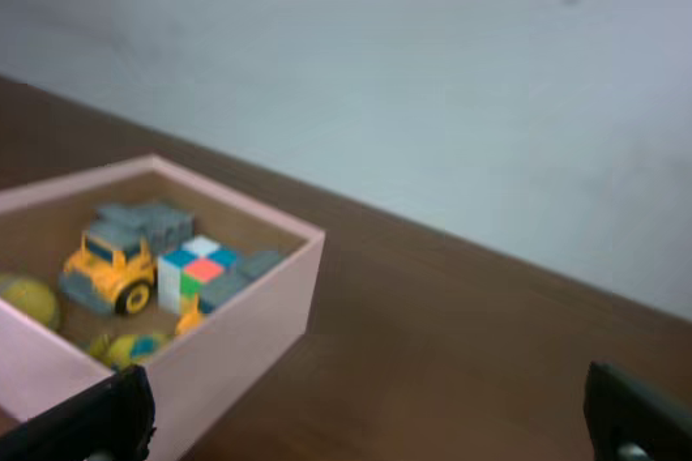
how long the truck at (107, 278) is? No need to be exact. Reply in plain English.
The true length of the truck at (107, 278), not its pixel size, is 106 millimetres.
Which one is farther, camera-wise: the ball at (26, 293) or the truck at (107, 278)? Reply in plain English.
Of the ball at (26, 293) and the truck at (107, 278), the one with the larger depth is the truck.
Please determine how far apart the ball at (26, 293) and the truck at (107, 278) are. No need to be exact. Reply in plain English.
Measured in 3D, the distance from the ball at (26, 293) to the truck at (107, 278) is 54 millimetres.
